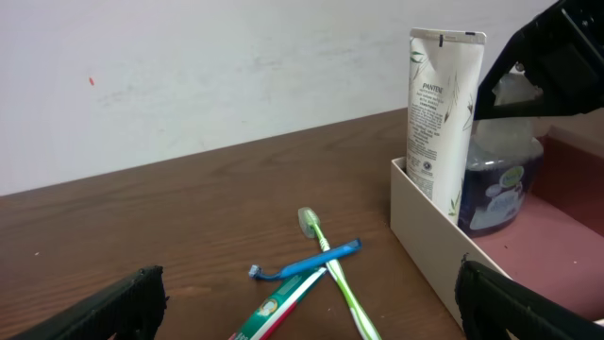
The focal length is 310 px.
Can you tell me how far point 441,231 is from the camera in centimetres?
23.9

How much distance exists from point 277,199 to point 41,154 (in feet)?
1.505

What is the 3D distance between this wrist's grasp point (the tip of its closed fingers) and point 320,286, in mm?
224

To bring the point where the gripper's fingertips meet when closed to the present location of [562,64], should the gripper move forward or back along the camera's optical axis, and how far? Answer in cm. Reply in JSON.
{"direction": "forward", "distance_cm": 9.3}

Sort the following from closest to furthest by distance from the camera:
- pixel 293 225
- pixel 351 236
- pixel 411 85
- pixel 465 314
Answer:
pixel 465 314 → pixel 411 85 → pixel 351 236 → pixel 293 225

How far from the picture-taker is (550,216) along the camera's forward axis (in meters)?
0.338

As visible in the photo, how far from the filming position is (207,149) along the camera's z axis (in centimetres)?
61.7

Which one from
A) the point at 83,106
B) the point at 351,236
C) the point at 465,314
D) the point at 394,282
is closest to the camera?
the point at 465,314

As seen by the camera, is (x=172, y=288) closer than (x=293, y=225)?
Yes

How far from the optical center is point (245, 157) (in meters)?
0.570

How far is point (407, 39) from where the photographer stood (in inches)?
23.69

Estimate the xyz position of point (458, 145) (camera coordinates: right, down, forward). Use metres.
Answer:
(0.121, -0.020, 0.242)

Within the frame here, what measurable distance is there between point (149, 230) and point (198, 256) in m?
0.104

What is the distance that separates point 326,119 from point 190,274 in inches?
16.33

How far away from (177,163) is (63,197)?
0.199 meters

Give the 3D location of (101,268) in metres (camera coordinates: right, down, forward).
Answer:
(-0.246, 0.118, 0.366)

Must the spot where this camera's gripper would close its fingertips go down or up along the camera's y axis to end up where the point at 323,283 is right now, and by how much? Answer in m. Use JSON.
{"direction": "down", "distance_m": 0.079}

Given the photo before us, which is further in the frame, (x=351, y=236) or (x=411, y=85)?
(x=351, y=236)

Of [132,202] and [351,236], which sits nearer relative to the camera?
[351,236]

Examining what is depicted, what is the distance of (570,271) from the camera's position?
278 millimetres

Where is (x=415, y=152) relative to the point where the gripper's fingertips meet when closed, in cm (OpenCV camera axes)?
(9.9, -5.0, 17.6)

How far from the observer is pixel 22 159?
1.802 ft

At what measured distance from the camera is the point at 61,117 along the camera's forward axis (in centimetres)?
53.1

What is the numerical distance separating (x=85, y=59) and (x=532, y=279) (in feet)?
2.205

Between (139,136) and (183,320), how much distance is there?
1.322 ft

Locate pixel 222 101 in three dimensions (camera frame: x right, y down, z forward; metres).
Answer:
(-0.156, -0.131, 0.578)

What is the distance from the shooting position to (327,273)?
31.5 centimetres
